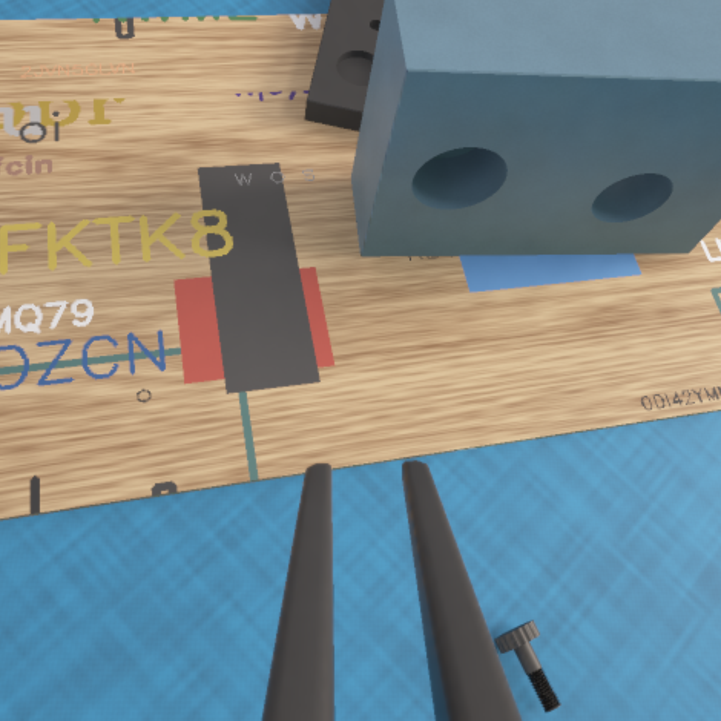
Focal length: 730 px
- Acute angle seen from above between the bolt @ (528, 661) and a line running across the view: 65 degrees
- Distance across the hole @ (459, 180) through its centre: 3.4 cm
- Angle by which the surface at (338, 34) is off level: 0 degrees
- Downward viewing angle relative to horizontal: 63 degrees
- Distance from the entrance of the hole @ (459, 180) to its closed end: 2.5 cm
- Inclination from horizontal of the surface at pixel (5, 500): 0 degrees
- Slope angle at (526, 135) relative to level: 90 degrees
